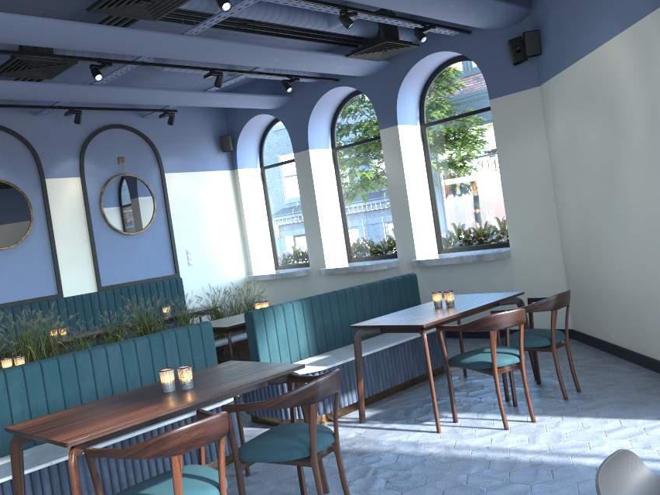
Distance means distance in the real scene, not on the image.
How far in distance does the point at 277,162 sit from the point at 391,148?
2734mm

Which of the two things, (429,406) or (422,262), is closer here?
(429,406)

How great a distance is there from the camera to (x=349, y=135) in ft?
32.1

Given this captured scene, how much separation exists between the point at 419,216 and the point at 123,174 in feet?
13.4

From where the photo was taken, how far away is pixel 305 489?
3851 mm

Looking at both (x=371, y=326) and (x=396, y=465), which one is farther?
(x=371, y=326)

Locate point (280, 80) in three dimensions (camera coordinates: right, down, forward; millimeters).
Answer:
(-717, -2404, 9915)

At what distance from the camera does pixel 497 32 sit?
752 cm

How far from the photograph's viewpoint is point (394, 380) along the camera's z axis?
5988 mm

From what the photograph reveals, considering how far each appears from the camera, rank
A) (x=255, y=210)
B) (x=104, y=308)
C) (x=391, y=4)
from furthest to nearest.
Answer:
(x=255, y=210) > (x=104, y=308) > (x=391, y=4)

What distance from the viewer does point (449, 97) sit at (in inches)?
339

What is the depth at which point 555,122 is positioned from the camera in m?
6.96

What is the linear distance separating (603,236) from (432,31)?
292 centimetres

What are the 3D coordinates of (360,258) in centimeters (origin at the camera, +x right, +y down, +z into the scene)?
(43, 16, 990)

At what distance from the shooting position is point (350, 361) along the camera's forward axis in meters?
5.62

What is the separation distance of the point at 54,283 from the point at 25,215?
36.0 inches

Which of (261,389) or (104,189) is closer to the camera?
(261,389)

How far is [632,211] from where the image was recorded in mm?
5603

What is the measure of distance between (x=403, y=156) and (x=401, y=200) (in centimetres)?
55

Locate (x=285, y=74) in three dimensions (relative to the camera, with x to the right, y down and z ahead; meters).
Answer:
(-0.54, -2.12, 8.44)

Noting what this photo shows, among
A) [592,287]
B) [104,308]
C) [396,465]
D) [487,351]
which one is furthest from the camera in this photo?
[104,308]

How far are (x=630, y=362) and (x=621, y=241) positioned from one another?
1.05 meters

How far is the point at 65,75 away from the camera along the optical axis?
27.9ft
